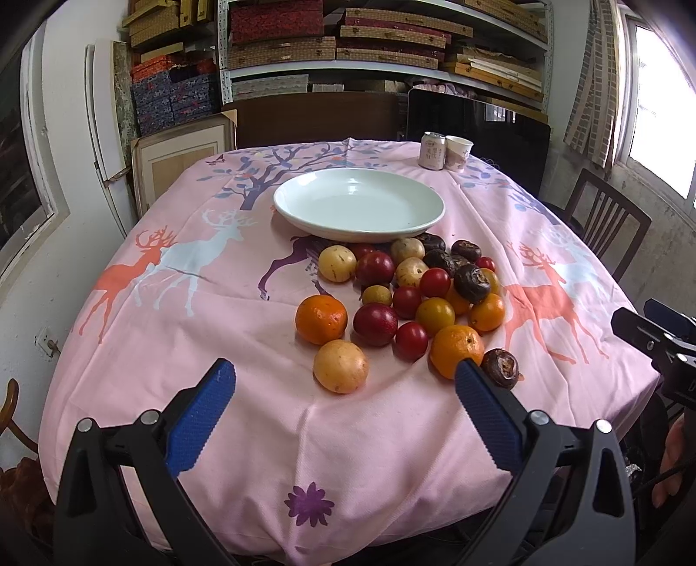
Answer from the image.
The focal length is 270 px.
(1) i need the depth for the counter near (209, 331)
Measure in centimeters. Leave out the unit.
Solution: 23.4
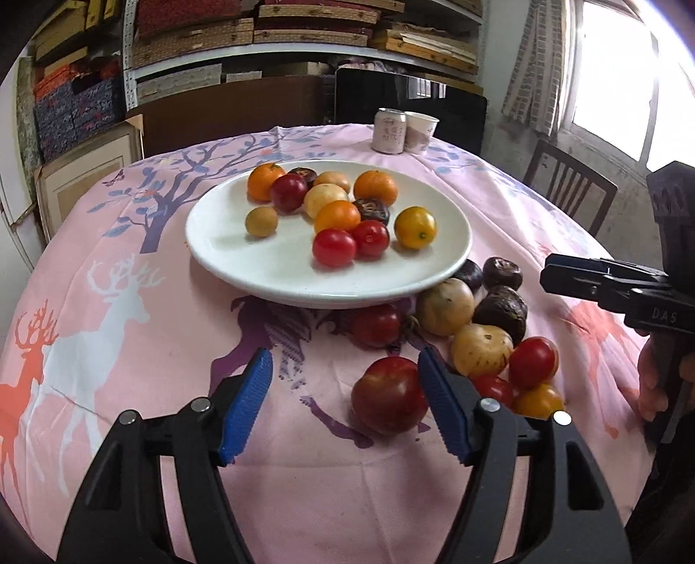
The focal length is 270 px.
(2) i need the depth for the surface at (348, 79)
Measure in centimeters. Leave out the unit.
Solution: 91.0
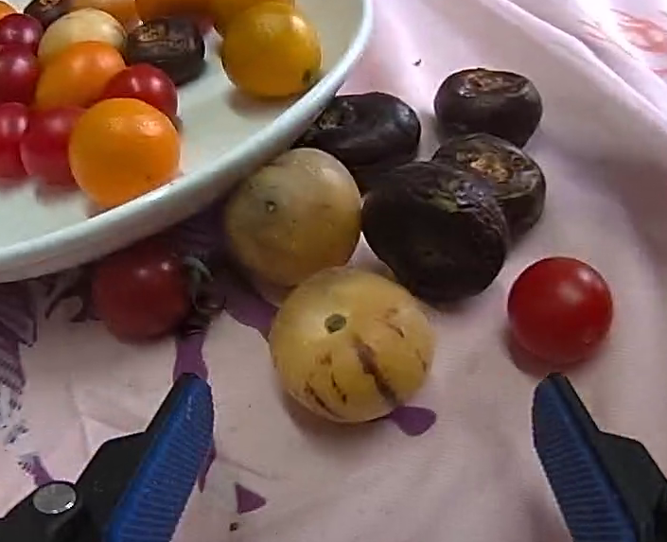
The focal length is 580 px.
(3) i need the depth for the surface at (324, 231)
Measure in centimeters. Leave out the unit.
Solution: 15.9
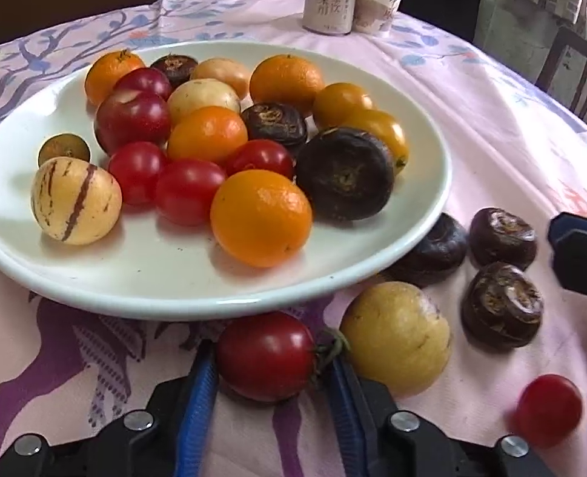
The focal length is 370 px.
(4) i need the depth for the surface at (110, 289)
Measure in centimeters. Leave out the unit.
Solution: 12.1
